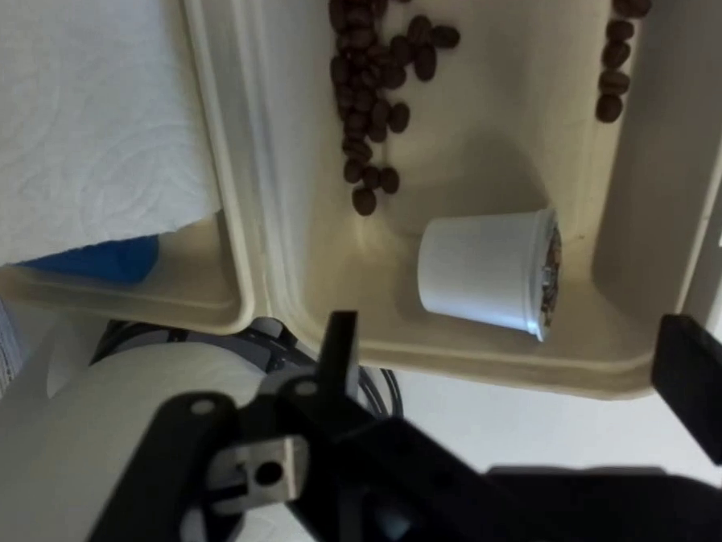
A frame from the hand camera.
(1) How much distance separates the camera from the container at [510, 376] in centimetres?
Solution: ~21.8 centimeters.
(2) The K-cup at [477, 270]: less than 8.6 centimeters from camera? Reply YES or NO.
Solution: NO.
(3) The white towel sheet at [28, 119] vs the spot at [678, 435]: is the first one farther from the camera? Reply YES or NO.
Solution: NO.
